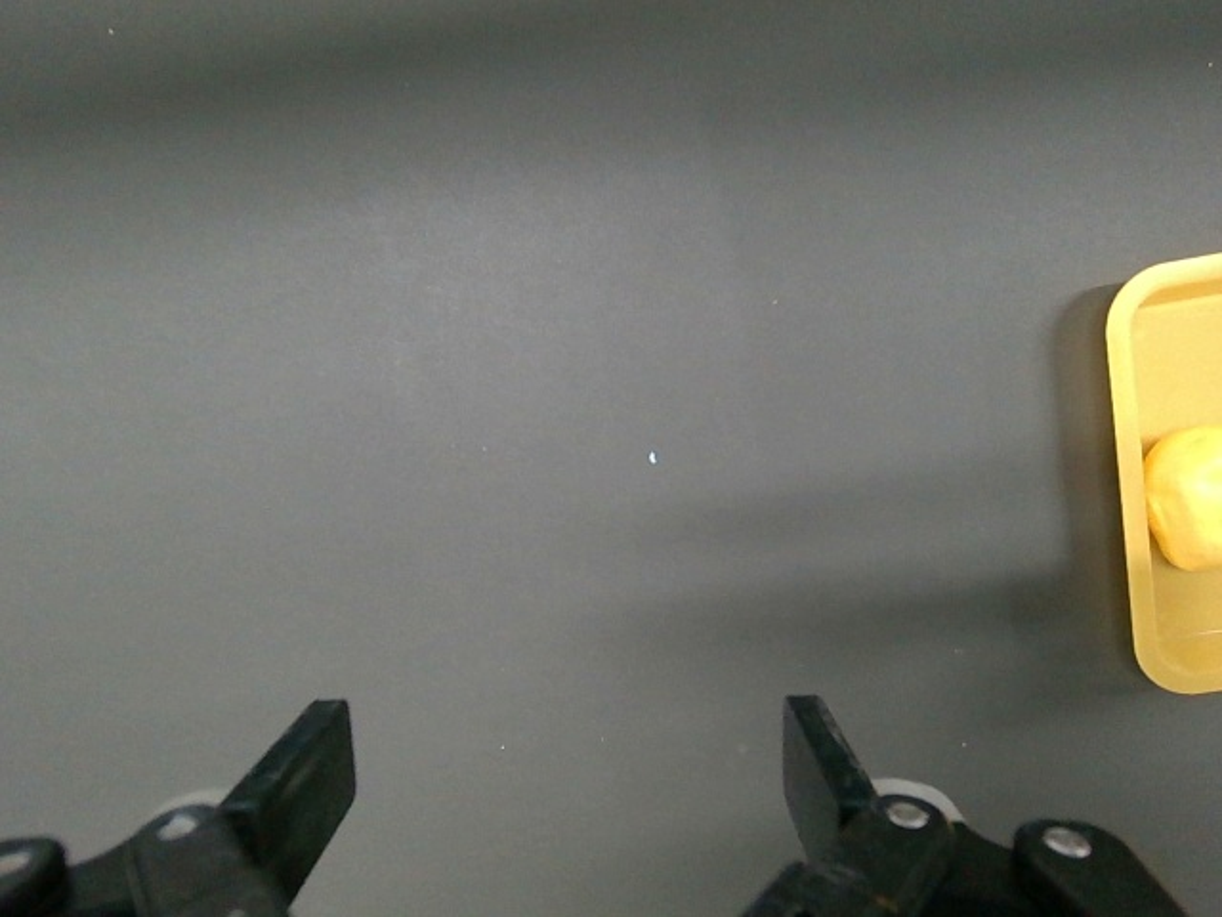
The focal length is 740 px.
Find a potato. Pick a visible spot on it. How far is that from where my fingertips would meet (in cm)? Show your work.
Where the fingertips would meet: at (570, 746), depth ≈ 16.4 cm
Potato: at (1188, 495), depth ≈ 41.7 cm
Ahead = object depth − fingertip depth = 41.7 − 16.4 = 25.3 cm
Right of the fingertips ≈ 33.5 cm
Down from the fingertips ≈ -4.6 cm
Distance = √(ahead² + right² + down²) = √(25.3² + 33.5² + (-4.6)²) = 42.2 cm
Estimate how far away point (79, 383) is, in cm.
47.2
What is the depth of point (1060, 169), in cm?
44.5
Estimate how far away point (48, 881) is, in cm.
9.6
